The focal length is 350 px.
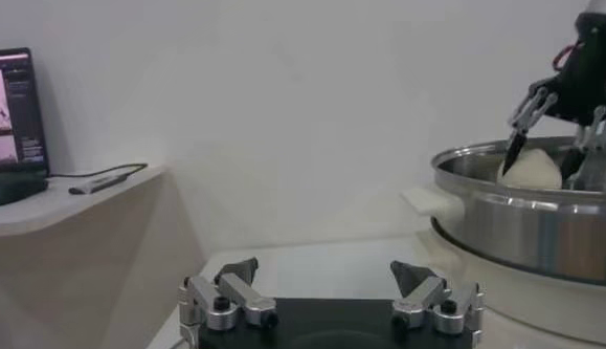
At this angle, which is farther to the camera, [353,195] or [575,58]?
[353,195]

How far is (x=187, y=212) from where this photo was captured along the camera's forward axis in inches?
29.17

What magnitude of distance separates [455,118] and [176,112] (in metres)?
0.56

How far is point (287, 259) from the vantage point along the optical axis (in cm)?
67.4

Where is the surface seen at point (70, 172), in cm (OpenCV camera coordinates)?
(-49.3, -0.4, 74.1)

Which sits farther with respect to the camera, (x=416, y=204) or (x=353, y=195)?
(x=353, y=195)

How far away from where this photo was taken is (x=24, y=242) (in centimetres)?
78.9

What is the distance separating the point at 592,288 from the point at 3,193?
696 mm

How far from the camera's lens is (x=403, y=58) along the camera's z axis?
2.151ft

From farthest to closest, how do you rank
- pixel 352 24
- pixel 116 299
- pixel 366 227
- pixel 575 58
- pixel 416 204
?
pixel 116 299, pixel 366 227, pixel 352 24, pixel 575 58, pixel 416 204

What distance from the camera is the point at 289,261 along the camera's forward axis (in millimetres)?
662

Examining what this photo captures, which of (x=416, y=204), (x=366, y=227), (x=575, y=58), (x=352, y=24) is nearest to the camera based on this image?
(x=416, y=204)

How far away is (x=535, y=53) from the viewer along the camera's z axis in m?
0.64

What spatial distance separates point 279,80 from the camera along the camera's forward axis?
67.8cm

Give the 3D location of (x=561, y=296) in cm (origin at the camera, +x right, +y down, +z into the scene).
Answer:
(20.8, 9.7, 26.7)

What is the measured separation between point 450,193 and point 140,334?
790mm

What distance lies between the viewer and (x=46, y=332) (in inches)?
32.60

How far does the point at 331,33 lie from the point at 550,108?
1.302 feet

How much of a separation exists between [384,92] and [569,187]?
0.34m

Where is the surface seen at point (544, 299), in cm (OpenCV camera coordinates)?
(20.1, 10.3, 27.6)

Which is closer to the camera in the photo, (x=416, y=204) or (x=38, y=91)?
(x=416, y=204)

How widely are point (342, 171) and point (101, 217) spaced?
1.760 ft

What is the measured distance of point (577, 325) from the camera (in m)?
0.27
